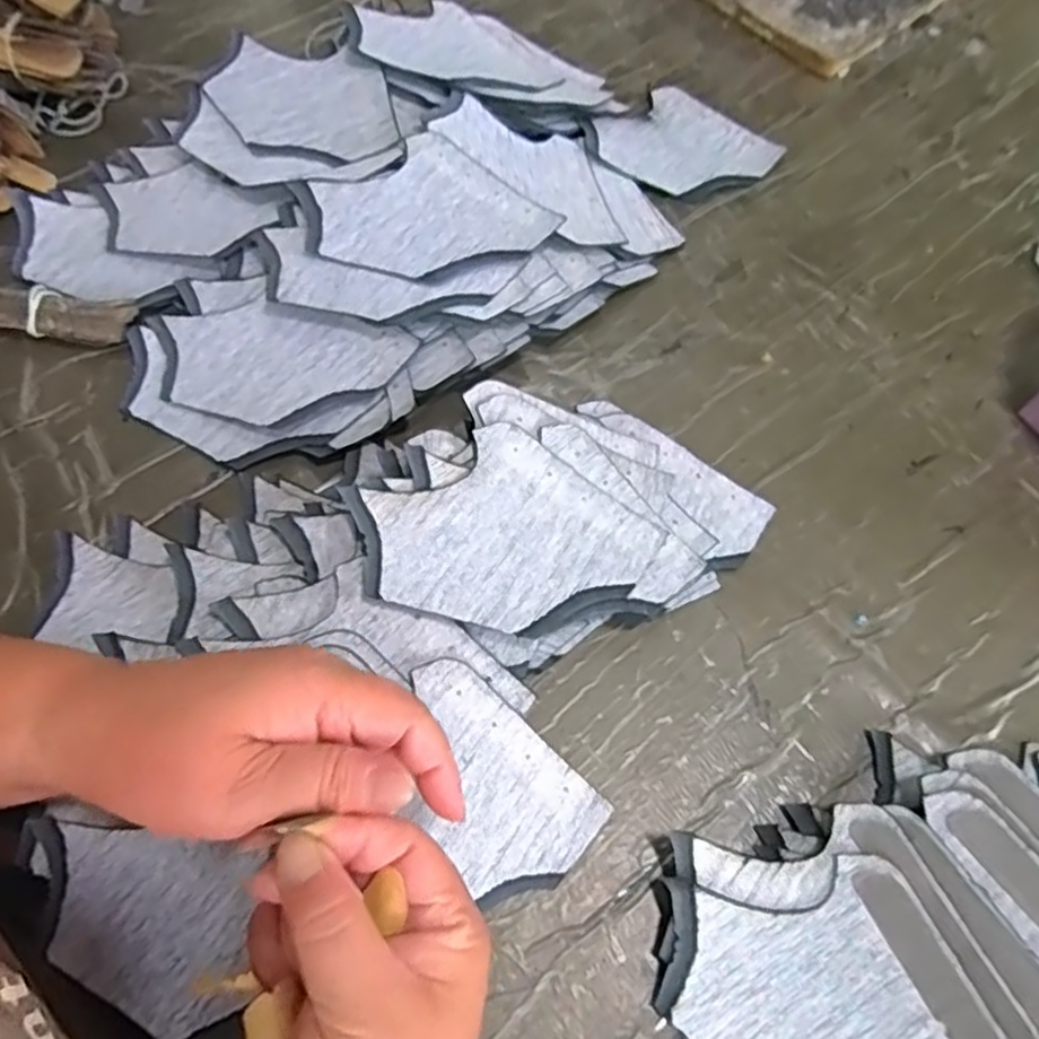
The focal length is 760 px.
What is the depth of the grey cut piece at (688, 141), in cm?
51.7
